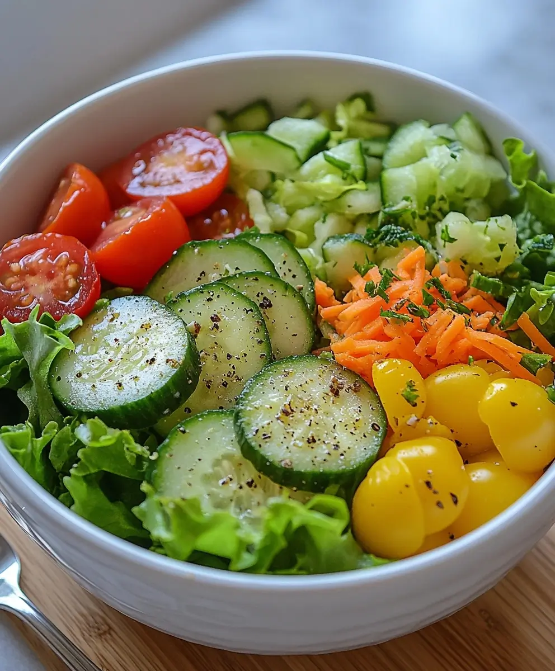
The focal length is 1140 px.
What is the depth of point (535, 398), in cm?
32.2
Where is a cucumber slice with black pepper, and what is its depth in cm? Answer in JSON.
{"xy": [211, 467], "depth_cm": 31.2}
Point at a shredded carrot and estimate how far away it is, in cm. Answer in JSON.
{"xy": [422, 321], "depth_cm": 35.1}
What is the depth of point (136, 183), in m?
0.41
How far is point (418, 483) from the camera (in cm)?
30.1
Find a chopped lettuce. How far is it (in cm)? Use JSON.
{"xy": [262, 541], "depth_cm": 29.1}
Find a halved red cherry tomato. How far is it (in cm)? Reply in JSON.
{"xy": [178, 170], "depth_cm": 41.3}
